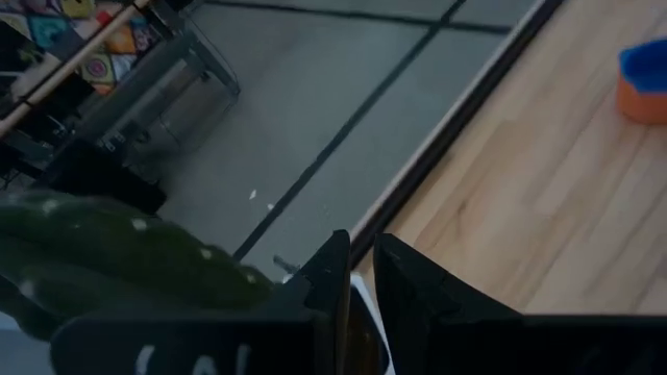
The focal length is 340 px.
In the left-right direction, the orange cup near (x=643, y=103) is displaced from the claw by 31.8 cm right.
Moving straight along its axis, the tool tip reaches the level of the orange cup near (x=643, y=103) after 27.2 cm.
